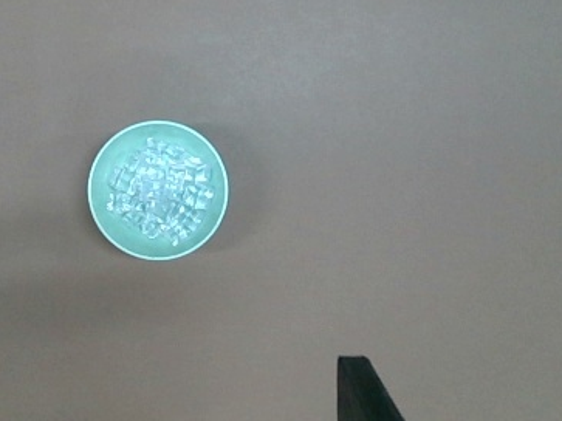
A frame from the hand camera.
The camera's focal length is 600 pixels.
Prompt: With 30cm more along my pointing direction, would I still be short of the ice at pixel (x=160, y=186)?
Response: Yes.

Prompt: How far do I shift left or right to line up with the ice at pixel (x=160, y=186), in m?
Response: 0.025 left

